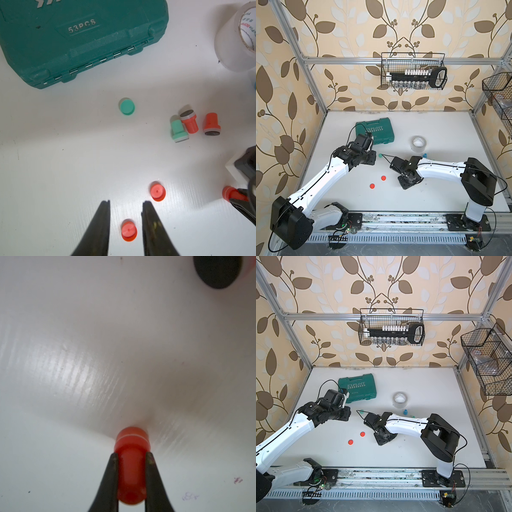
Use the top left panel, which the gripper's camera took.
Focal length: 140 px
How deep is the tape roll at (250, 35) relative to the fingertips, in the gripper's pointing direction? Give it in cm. approximately 26.6 centimeters
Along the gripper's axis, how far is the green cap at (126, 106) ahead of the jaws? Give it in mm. approximately 176 millimeters
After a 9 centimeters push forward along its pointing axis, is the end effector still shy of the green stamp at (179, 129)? yes
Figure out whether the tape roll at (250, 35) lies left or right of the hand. right
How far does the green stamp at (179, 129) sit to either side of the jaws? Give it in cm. right: 9.1 centimeters
